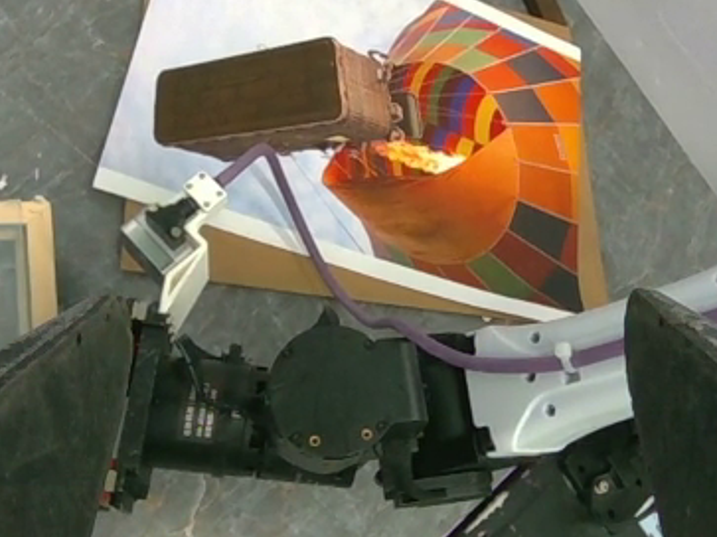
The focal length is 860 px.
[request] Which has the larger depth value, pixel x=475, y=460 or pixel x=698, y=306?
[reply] I'd go with pixel x=475, y=460.
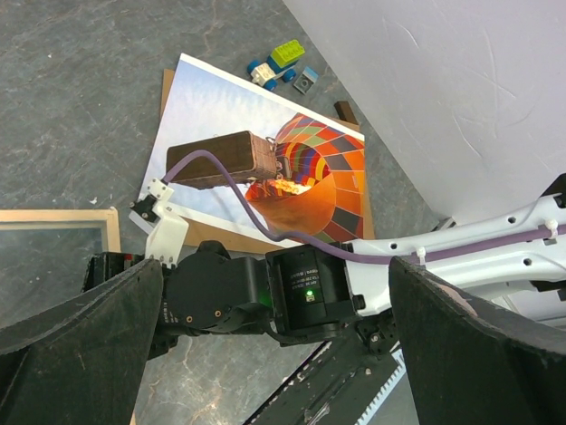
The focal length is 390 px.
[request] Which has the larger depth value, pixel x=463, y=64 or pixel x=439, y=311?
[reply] I'd go with pixel x=463, y=64.
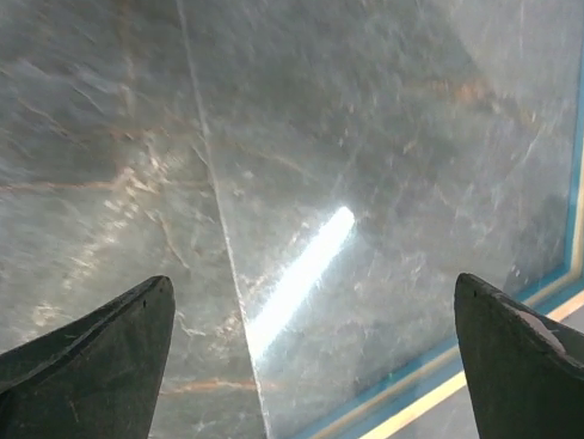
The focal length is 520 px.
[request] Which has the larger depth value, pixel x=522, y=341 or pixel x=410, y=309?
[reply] I'd go with pixel x=410, y=309.
